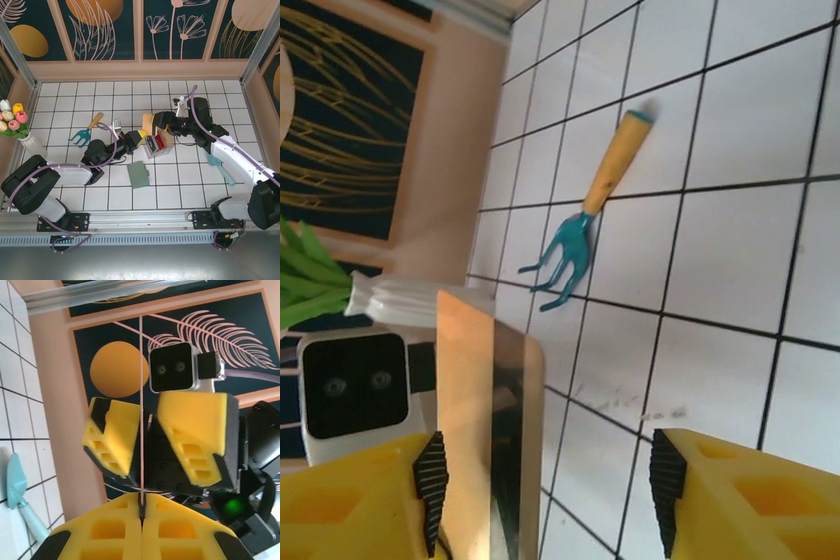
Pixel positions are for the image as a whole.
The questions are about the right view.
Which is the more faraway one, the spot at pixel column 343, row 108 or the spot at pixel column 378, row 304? the spot at pixel column 343, row 108
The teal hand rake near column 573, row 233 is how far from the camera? 47.8 cm
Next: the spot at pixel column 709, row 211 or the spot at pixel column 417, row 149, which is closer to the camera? the spot at pixel column 709, row 211
